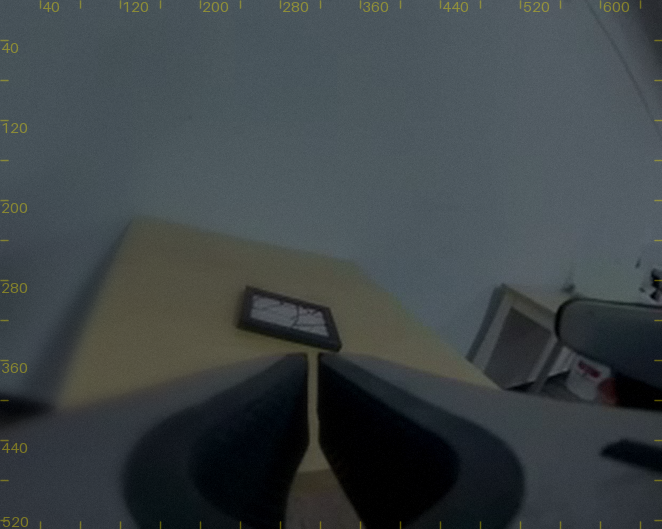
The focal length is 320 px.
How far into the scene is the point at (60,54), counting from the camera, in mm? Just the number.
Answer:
434
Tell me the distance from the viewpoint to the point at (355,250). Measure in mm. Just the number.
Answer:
937
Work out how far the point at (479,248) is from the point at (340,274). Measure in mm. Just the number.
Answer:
660
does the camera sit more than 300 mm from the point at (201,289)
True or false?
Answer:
true
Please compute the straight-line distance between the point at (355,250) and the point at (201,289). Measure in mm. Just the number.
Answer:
531
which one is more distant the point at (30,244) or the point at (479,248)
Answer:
point at (479,248)
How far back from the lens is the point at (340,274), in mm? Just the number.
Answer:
801
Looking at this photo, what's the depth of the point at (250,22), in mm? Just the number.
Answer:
565
